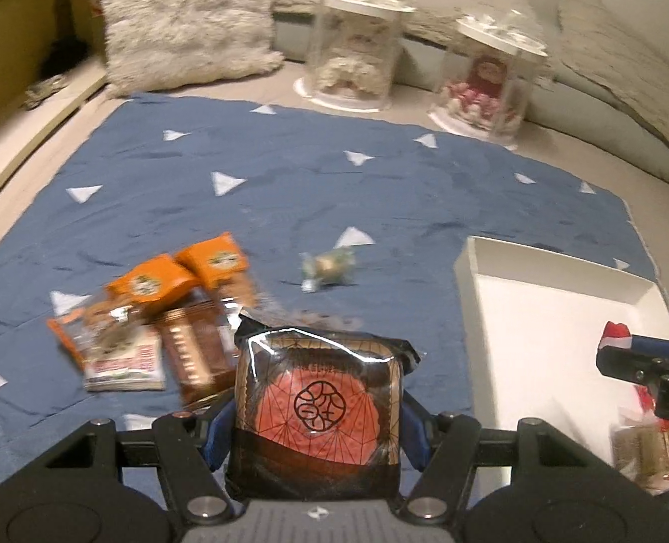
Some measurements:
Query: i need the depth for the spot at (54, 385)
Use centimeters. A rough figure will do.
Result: 22 cm
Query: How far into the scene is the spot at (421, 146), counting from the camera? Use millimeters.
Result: 554 mm
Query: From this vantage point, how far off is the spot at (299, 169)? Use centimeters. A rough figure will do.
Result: 47 cm
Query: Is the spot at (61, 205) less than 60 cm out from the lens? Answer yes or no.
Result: yes
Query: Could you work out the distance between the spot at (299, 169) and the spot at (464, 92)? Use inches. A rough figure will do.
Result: 16 in
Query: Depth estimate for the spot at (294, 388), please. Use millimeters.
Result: 125 mm
